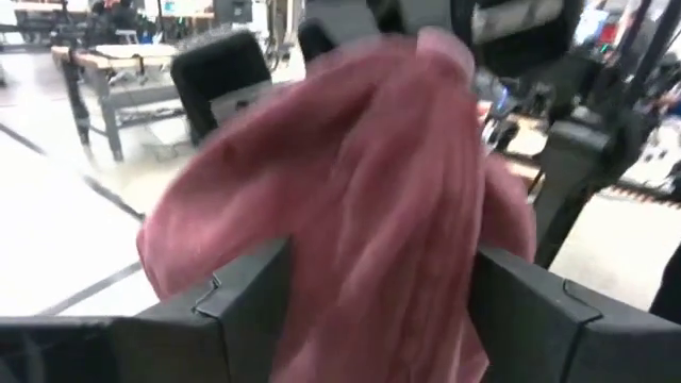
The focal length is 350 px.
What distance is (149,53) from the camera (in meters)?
2.881

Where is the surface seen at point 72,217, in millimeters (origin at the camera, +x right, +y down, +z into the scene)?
(-1737, 148, 2194)

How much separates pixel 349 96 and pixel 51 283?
221.8 centimetres

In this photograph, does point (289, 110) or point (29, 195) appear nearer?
point (289, 110)

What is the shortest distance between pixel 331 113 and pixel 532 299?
67mm

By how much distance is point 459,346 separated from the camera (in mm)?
94

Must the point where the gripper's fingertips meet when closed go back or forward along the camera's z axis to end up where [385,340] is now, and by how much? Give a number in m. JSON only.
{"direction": "back", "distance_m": 0.020}

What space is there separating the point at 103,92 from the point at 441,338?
3394 millimetres

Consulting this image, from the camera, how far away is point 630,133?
348 millimetres

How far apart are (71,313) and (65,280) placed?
0.261 metres

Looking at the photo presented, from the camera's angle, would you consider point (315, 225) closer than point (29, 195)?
Yes

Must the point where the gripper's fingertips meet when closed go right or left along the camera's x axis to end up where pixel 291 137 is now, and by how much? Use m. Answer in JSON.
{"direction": "left", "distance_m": 0.025}

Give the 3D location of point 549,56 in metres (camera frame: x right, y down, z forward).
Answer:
(0.111, -0.074, 0.182)

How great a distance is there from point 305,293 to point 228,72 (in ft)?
0.383

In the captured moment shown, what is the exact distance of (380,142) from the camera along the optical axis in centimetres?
9.2

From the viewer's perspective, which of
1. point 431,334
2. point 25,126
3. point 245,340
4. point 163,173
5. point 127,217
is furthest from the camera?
point 25,126

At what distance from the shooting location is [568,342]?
5.9 cm

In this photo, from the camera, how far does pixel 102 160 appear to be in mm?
2957

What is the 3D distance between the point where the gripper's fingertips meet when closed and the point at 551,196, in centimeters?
38.9

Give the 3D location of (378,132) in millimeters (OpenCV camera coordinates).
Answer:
(10, -17, 92)

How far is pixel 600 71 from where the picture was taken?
0.329 meters

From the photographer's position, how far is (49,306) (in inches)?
62.18

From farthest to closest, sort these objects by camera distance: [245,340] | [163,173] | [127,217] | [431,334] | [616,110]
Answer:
[163,173]
[127,217]
[616,110]
[431,334]
[245,340]

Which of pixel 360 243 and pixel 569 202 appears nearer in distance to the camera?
pixel 360 243

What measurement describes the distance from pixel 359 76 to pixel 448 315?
2.69 inches

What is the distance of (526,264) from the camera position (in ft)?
0.269

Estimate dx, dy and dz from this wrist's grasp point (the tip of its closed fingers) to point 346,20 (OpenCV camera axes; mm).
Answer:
(-9, -93, 35)
